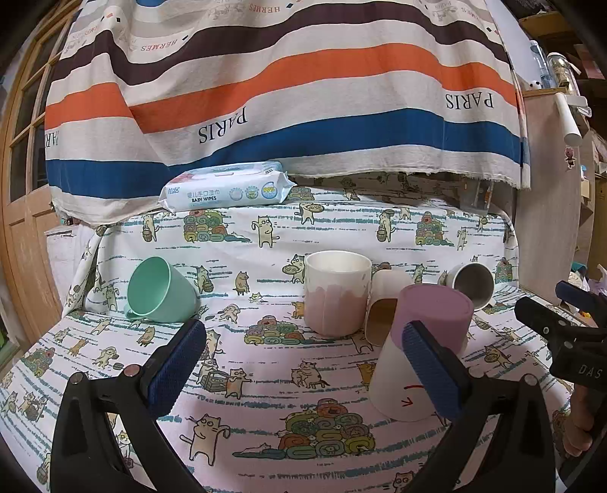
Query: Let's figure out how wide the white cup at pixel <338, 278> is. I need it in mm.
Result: Approximately 74 mm.
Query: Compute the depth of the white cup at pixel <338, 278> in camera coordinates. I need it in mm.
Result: Approximately 248 mm.
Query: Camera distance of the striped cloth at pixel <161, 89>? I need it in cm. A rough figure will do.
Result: Approximately 27 cm.
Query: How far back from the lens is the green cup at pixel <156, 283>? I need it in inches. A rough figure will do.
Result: Approximately 12 in.
